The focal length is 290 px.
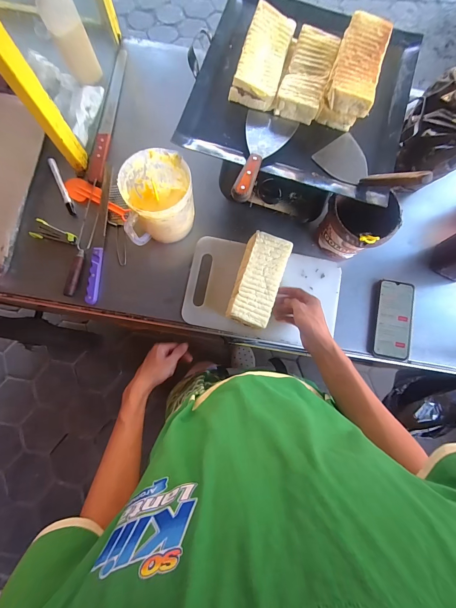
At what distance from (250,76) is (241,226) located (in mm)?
268

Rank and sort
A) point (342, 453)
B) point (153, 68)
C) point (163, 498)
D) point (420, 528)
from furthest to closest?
point (153, 68) → point (342, 453) → point (163, 498) → point (420, 528)

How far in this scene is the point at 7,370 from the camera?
135.0 cm

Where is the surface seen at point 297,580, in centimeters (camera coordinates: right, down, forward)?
(3.9, 15.6, 16.2)

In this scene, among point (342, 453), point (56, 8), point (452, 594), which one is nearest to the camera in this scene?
point (452, 594)

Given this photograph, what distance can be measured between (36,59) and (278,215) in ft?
2.255

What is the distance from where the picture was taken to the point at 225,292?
0.620 m

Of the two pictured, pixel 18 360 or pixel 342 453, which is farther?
pixel 18 360

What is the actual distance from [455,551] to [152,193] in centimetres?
63.2

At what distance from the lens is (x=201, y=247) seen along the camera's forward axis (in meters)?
0.628

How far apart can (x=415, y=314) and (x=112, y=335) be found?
129.0cm

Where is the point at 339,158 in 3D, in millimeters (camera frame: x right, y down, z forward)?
(210, -273, 540)

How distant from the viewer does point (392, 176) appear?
1.514 feet

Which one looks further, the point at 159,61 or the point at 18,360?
the point at 18,360

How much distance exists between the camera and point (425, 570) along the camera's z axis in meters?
0.163

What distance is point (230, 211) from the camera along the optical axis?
0.646 meters

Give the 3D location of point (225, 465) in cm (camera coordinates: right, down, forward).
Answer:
(-0.2, 14.1, 25.0)

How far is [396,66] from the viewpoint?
57.3 centimetres

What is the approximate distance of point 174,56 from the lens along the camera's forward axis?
717mm

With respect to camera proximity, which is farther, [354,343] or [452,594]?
[354,343]

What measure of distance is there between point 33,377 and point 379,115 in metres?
1.549

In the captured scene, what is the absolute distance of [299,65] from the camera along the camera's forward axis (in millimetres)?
536

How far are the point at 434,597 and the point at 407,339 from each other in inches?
21.18
